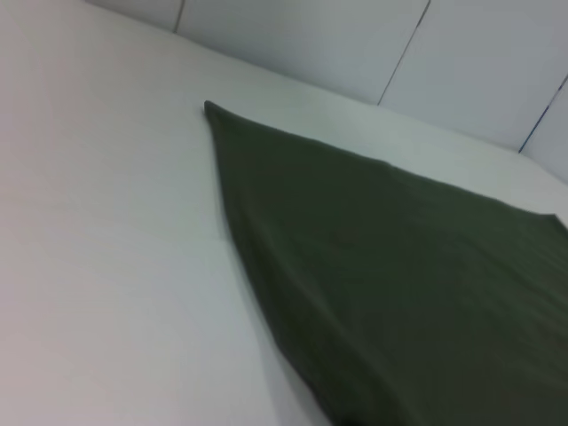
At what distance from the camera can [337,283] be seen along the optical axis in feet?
1.277

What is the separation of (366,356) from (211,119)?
0.349 meters

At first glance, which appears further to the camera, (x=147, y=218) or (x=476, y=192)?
(x=476, y=192)

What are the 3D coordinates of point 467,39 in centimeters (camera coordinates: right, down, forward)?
(34.9, -32.8, 100.9)

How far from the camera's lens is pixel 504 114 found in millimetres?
1124

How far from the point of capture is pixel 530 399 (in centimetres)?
35.4

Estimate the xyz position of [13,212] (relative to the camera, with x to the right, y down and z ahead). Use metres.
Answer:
(-0.154, -0.002, 0.317)

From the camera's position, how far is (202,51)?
0.854 meters

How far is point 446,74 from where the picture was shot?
1.036 m

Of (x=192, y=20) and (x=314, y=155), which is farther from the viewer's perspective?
(x=192, y=20)

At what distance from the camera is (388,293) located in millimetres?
405

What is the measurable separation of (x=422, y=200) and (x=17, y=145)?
0.434 m

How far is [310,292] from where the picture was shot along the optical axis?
36.3 centimetres

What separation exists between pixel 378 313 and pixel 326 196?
0.577ft

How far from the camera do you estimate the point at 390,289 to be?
1.352 ft

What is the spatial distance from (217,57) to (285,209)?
484mm

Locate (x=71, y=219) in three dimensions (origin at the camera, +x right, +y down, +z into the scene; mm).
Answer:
(-127, 2, 334)

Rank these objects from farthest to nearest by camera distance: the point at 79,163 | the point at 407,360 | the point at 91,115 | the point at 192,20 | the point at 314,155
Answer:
the point at 192,20, the point at 314,155, the point at 91,115, the point at 79,163, the point at 407,360

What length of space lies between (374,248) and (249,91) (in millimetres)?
381

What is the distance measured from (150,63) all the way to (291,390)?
0.527m

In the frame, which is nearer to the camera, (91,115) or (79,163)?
(79,163)

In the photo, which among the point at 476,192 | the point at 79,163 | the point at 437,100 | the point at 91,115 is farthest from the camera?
the point at 437,100

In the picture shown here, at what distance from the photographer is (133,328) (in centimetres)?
27.3
